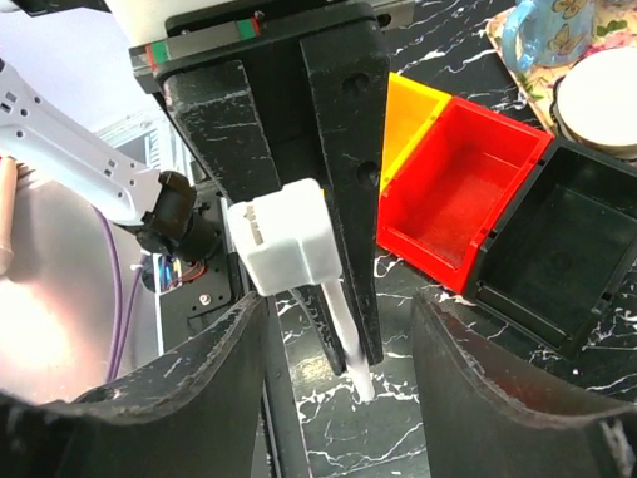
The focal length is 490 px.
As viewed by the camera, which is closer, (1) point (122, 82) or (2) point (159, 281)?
(2) point (159, 281)

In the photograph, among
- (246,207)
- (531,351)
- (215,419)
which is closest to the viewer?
(215,419)

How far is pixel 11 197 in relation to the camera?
880 mm

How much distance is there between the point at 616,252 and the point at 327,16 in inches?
18.59

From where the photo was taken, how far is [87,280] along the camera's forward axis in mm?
748

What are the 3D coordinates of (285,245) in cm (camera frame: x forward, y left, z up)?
(11.2, 0.7, -0.1)

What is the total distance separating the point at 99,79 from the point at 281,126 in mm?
751

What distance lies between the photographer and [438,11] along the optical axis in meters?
0.702

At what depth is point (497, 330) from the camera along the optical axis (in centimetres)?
50.1

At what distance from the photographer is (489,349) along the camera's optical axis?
0.096m

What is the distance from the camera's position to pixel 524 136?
49.7cm

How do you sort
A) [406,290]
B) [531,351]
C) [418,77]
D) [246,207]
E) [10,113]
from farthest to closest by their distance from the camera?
1. [418,77]
2. [406,290]
3. [531,351]
4. [10,113]
5. [246,207]

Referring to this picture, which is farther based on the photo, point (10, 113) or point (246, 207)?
point (10, 113)

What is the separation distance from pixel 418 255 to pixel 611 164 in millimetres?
205

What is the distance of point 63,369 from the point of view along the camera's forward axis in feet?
2.289

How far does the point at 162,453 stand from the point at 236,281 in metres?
0.587

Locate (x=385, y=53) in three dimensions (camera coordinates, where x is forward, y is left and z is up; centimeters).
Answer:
(12.6, -1.7, 4.8)

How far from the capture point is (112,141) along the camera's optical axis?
85.6cm

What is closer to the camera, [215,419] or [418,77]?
[215,419]

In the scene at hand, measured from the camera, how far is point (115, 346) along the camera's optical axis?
26.65 inches

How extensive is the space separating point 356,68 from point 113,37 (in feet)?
2.381

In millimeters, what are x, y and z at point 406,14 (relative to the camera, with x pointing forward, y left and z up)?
(139, -25, 64)

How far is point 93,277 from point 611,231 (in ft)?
2.264
